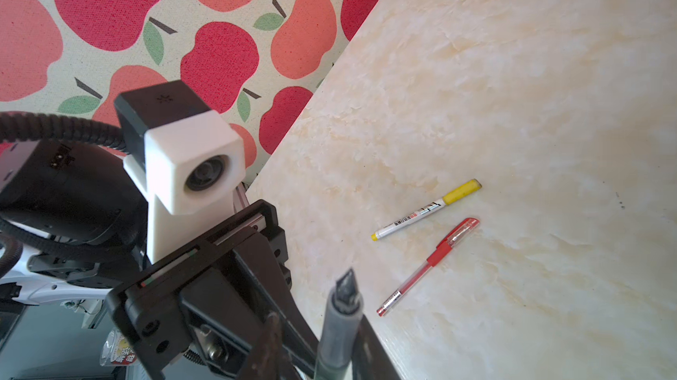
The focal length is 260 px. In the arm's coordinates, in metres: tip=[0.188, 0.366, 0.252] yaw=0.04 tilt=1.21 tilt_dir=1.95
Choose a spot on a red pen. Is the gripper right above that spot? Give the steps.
Red pen: at (464, 229)
Going straight down, the gripper lands at: (483, 354)
Error right in the image ≈ 0.020 m (as if seen from straight overhead; perspective puts the point's pixel left of the landing spot)
Error up in the image ≈ 0.108 m
Image right, in the arm's axes = (cos(yaw), sin(yaw)) = (cos(0.04), sin(0.04)) = (0.999, 0.040)
Image up, in the arm's axes = (-sin(yaw), cos(yaw)) = (-0.040, 0.999)
Move = error right × image right + error up × image up = 0.020 × (0.999, 0.040) + 0.108 × (-0.040, 0.999) = (0.016, 0.109) m
Target = tip + move = (0.188, 0.366) + (0.016, 0.109) = (0.204, 0.475) m
Distance to move = √(0.016² + 0.109²) = 0.110 m
Lined up (within 0.02 m)? 0.110 ≥ 0.02, so no
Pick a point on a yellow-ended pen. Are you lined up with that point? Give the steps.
Yellow-ended pen: at (471, 186)
Going straight down, the gripper lands at: (483, 354)
Error right in the image ≈ 0.043 m (as if seen from straight overhead; perspective puts the point's pixel left of the landing spot)
Error up in the image ≈ 0.148 m
Image right, in the arm's axes = (cos(yaw), sin(yaw)) = (cos(0.04), sin(0.04)) = (0.999, 0.040)
Image up, in the arm's axes = (-sin(yaw), cos(yaw)) = (-0.040, 0.999)
Move = error right × image right + error up × image up = 0.043 × (0.999, 0.040) + 0.148 × (-0.040, 0.999) = (0.037, 0.150) m
Target = tip + move = (0.188, 0.366) + (0.037, 0.150) = (0.225, 0.516) m
Distance to move = √(0.037² + 0.150²) = 0.154 m
Lined up (within 0.02 m)? 0.154 ≥ 0.02, so no
